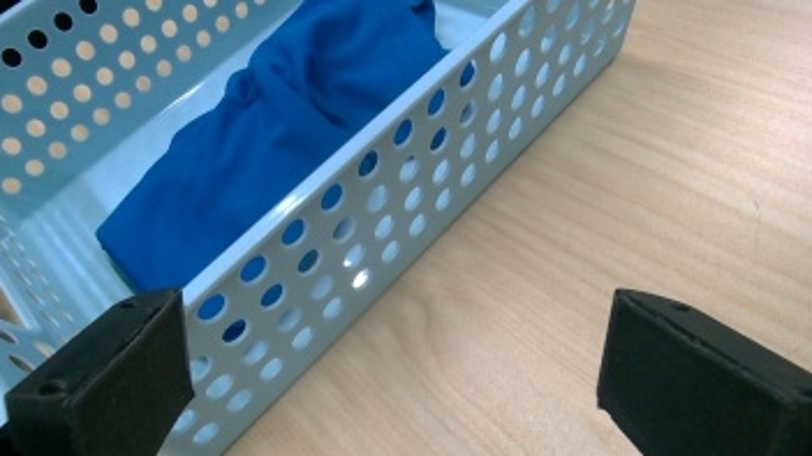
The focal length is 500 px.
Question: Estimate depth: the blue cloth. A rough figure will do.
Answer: The camera depth at the blue cloth is 23cm.

